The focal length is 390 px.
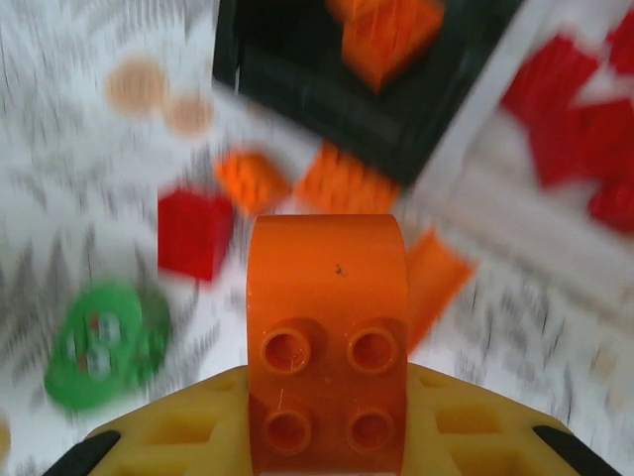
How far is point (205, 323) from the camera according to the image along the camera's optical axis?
0.21m

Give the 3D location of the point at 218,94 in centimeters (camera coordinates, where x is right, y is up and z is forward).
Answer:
(-6.2, 8.8, 23.7)

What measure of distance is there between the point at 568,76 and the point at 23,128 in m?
0.32

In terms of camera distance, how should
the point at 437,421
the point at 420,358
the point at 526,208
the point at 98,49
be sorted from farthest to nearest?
the point at 98,49 → the point at 420,358 → the point at 526,208 → the point at 437,421

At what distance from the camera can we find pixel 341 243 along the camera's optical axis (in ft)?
0.25

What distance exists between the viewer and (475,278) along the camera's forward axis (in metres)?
0.21

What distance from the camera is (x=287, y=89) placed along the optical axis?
190mm

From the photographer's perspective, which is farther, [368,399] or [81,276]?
[81,276]

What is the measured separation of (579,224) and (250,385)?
16.1 cm

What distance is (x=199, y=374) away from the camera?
206mm

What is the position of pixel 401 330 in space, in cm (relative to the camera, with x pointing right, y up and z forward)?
(1.5, -1.7, 7.2)

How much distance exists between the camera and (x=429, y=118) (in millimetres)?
166

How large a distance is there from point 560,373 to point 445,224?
0.10m

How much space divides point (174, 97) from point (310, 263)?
0.21m

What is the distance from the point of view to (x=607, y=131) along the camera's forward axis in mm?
180

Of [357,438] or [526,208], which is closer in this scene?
[357,438]

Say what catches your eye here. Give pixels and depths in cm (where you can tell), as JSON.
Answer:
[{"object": "black bin", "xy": [298, 84], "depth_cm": 18.7}, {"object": "red lego", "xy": [194, 235], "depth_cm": 19.7}, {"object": "white bin", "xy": [472, 158]}, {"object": "green lego", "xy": [98, 348], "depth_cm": 18.0}, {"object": "orange lego", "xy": [327, 307], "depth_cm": 7.1}]

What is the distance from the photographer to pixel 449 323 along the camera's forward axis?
0.20 meters
